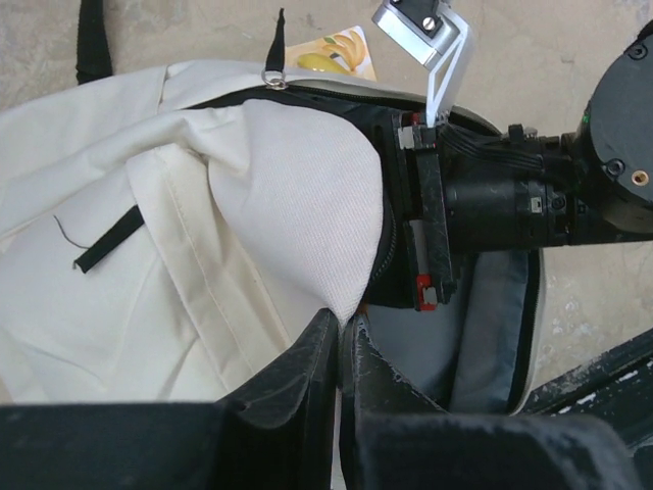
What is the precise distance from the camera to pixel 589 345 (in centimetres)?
37.8

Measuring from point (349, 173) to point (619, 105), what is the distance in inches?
3.56

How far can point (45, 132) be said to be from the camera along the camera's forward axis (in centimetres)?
27.2

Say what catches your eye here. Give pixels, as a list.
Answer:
- cream cloth [183,204]

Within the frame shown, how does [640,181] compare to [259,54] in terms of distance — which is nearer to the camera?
[640,181]

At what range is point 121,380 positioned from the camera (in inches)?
10.08

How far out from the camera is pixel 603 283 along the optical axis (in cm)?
37.7

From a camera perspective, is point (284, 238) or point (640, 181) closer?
point (640, 181)

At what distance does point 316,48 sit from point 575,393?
1.240ft

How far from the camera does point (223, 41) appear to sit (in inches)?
14.39

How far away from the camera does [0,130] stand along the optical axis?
0.273m

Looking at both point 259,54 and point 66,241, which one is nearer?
point 66,241

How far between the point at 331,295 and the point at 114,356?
0.547ft

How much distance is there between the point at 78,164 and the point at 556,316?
0.380 m

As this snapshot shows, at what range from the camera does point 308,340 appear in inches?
4.40

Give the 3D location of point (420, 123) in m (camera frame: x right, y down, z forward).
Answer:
(0.045, -0.057, 0.204)

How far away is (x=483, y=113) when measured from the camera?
37.2cm

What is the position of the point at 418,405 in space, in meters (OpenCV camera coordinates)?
(0.017, 0.029, 0.077)
